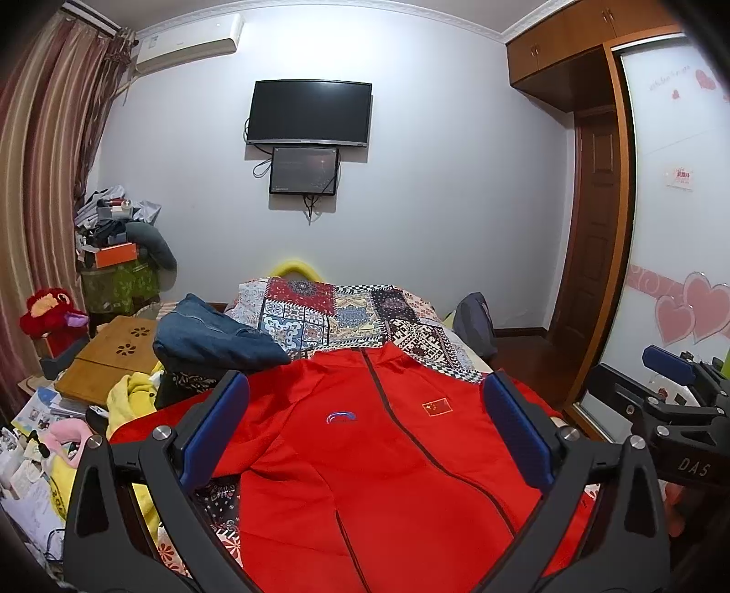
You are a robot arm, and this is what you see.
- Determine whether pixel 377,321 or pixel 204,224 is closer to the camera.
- Pixel 377,321.
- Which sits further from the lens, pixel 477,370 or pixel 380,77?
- Pixel 380,77.
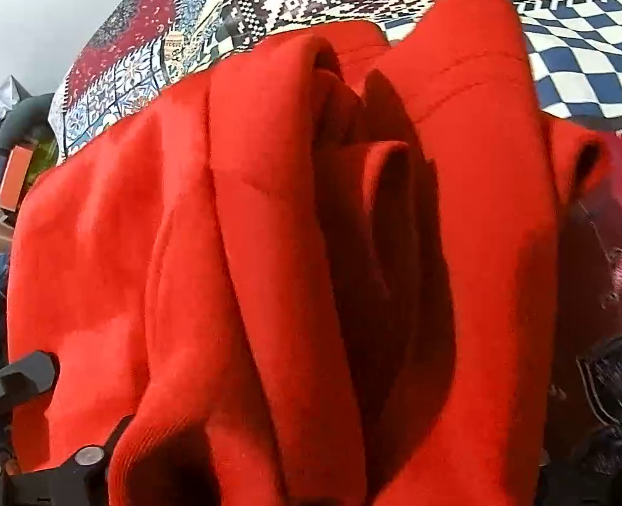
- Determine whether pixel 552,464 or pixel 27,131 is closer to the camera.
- Pixel 552,464.
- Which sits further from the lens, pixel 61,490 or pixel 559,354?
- Pixel 559,354.
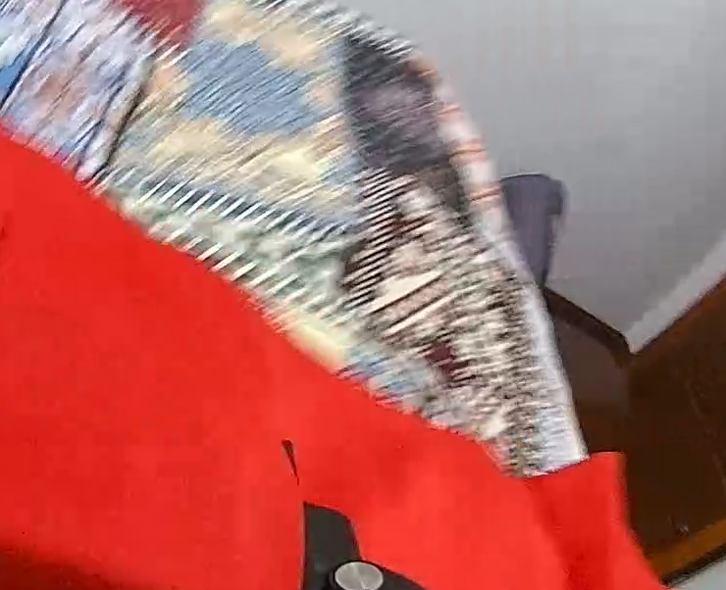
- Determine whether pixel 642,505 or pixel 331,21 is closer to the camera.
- Pixel 331,21.
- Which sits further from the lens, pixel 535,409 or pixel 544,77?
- Pixel 544,77.
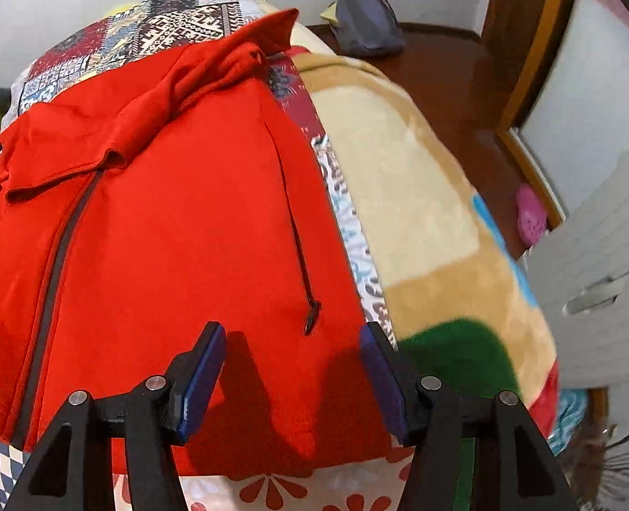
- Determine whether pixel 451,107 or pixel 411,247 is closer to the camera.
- Pixel 411,247.
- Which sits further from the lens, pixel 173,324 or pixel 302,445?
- Pixel 173,324.
